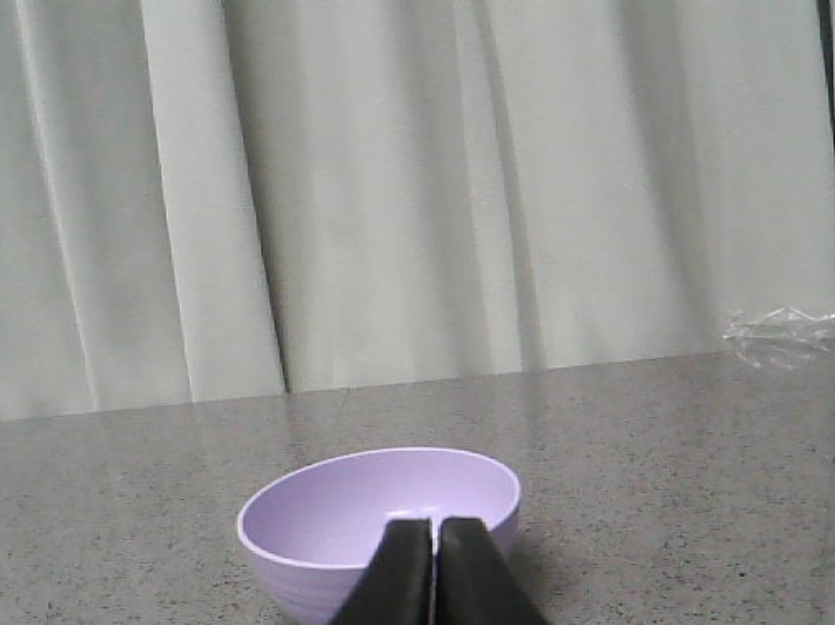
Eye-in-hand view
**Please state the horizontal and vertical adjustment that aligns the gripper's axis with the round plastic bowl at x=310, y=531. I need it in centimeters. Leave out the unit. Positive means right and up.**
(-6.3, -16.0)

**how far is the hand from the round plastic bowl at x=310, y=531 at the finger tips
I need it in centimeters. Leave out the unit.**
32.0

